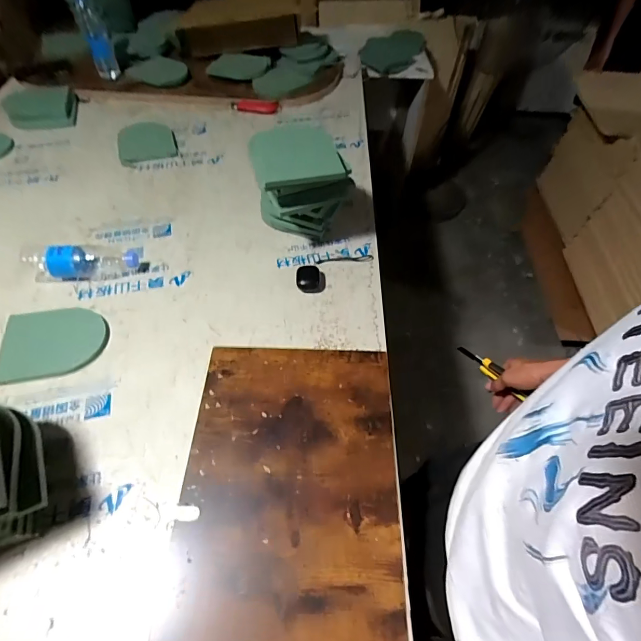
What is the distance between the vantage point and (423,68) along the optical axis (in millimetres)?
1810

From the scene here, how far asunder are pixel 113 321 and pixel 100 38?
105.8 centimetres

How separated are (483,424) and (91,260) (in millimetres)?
1354

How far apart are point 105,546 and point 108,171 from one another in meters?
0.897

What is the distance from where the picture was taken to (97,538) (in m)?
0.541

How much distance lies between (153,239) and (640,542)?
3.086 ft

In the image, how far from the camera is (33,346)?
71.4cm

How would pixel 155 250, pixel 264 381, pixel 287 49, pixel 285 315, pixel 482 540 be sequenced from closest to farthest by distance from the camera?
pixel 482 540 → pixel 264 381 → pixel 285 315 → pixel 155 250 → pixel 287 49

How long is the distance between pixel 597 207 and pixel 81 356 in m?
2.097

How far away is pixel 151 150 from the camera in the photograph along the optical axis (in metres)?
1.141

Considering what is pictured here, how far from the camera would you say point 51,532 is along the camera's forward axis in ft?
1.798

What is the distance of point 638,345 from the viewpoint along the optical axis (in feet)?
0.791

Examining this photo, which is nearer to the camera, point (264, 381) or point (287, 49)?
point (264, 381)

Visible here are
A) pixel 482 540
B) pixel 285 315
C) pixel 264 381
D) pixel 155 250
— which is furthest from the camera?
pixel 155 250

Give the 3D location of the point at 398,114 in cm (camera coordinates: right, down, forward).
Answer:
(40.2, -104.4, 206.7)

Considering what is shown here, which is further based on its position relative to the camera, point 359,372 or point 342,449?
point 359,372

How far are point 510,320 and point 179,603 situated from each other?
183.7cm

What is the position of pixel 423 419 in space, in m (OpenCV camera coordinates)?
(0.392, 0.379, 1.484)

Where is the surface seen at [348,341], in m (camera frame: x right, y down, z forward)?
(0.052, 0.041, 0.748)

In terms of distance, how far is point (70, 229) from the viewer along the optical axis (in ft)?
3.052

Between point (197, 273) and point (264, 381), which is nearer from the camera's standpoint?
point (264, 381)

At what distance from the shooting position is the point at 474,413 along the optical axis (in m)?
1.473

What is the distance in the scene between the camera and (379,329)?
2.525 feet
